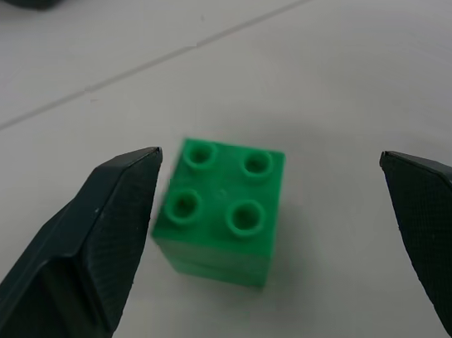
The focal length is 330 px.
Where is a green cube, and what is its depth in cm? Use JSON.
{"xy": [222, 210], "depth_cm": 8.9}
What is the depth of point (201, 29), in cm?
19.8
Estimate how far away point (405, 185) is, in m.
0.087
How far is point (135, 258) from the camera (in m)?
0.077
